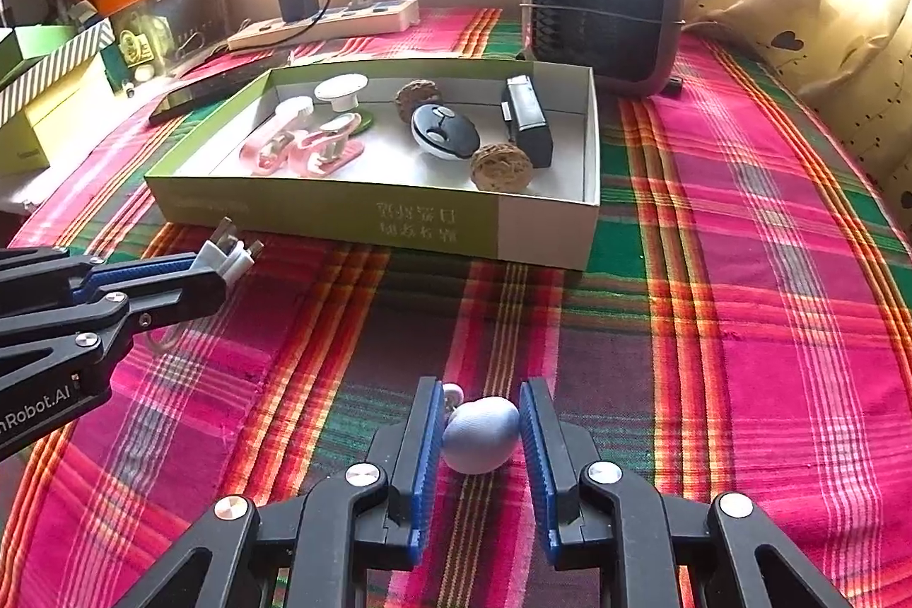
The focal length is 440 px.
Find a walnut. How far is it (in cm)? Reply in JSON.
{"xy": [501, 169], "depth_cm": 19.6}
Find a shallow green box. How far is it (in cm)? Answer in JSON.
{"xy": [399, 197], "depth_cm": 16.7}
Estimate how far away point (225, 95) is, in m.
0.342
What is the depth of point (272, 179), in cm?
17.2
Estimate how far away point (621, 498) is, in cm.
6.9
